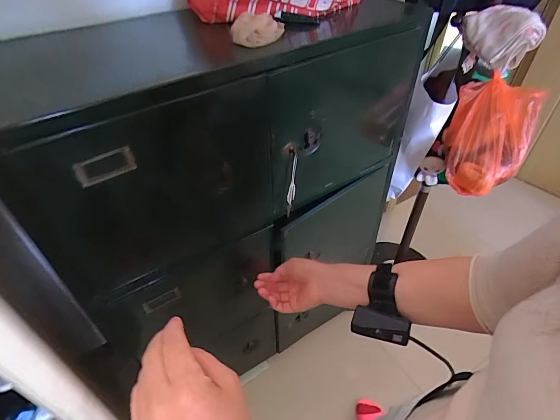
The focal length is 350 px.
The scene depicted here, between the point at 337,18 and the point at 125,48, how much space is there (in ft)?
1.59

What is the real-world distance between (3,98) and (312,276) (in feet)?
2.55

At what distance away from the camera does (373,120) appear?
121.7 cm

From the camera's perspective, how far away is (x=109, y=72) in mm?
833

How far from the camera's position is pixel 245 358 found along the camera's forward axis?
1.26 meters

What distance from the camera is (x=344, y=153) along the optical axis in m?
1.29

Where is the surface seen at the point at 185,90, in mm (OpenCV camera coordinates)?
(-142, -181, 535)

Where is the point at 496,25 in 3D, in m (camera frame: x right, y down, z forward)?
(0.522, -0.446, 0.870)

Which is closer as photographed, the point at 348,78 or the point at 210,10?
the point at 210,10

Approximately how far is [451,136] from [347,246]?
1.558ft

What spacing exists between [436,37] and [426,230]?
1.27m

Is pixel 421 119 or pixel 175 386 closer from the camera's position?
pixel 175 386

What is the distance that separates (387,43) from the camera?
77.7 cm

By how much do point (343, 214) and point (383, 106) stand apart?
398 mm

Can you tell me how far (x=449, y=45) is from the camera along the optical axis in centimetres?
111.5

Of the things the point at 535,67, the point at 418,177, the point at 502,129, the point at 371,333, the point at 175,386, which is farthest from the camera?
the point at 535,67

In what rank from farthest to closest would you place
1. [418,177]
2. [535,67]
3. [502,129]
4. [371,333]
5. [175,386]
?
[535,67]
[418,177]
[502,129]
[371,333]
[175,386]

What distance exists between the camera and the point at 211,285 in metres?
0.91

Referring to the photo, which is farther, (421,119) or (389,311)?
(421,119)

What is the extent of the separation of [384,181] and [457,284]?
0.67 metres

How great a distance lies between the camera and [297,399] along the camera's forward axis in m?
1.59

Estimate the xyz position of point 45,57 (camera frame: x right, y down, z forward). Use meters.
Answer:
(-0.517, -0.337, 0.774)

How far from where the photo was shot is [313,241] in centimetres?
121.1
